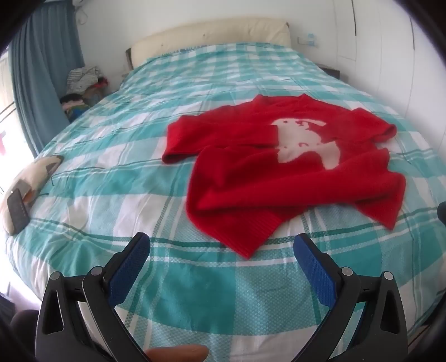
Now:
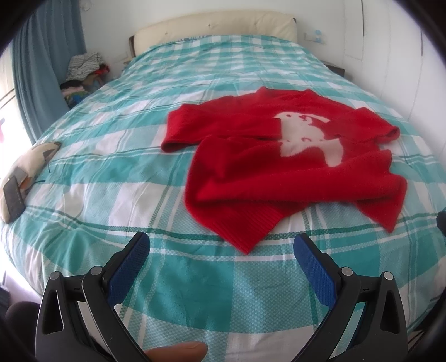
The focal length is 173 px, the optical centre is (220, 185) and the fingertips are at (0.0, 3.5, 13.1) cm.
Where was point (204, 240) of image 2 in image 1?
[206, 247]
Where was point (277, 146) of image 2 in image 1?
[274, 153]
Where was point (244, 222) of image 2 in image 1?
[244, 228]
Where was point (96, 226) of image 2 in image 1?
[101, 237]
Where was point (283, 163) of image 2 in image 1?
[281, 169]
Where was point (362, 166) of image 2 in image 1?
[360, 166]
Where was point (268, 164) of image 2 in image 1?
[265, 171]
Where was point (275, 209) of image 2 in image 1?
[274, 214]
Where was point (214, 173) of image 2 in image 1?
[213, 183]
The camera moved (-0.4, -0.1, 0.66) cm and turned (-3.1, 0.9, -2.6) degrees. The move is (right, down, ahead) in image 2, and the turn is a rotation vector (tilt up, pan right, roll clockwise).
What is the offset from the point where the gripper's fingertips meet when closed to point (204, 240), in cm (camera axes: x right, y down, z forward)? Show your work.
Match in image 1: (206, 247)
Lens distortion: small
Corrected for the turn = (206, 247) rotated by (3.1, -0.9, 2.6) degrees = (201, 236)
Disparity in y = 236 − 240 = -4 px, too small to triangulate
Depth ≈ 17.3 cm
Right of the camera ≈ -1.7 cm
Down from the camera ≈ 5.8 cm
From the fingertips = (right, down, depth) − fingertips = (-1.7, 5.8, 17.3) − (0.0, 3.5, 13.1) = (-1.7, 2.3, 4.2) cm
Between the fingers? no
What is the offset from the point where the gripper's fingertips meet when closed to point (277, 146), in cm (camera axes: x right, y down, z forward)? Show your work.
Match in image 1: (274, 153)
Lens distortion: small
Corrected for the turn = (274, 153) rotated by (3.1, -0.9, 2.6) degrees = (273, 146)
Disparity in x = 273 − 277 = -4 px, too small to triangulate
Depth ≈ 22.6 cm
Right of the camera ≈ 7.8 cm
Down from the camera ≈ -5.3 cm
From the fingertips = (right, down, depth) − fingertips = (7.8, -5.3, 22.6) − (0.0, 3.5, 13.1) = (7.8, -8.8, 9.5) cm
Between the fingers? no
